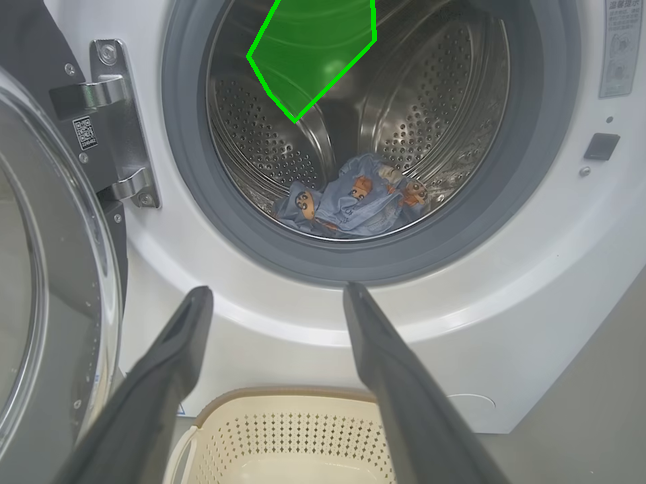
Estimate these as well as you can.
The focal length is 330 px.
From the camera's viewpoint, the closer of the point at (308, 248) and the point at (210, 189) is the point at (210, 189).
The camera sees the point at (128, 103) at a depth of 237 millimeters.
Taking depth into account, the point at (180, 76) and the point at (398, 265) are 265 millimeters apart.
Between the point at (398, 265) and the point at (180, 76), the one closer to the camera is the point at (180, 76).
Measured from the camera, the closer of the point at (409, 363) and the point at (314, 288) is the point at (409, 363).
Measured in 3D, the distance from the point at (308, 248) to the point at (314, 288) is 46 millimeters.
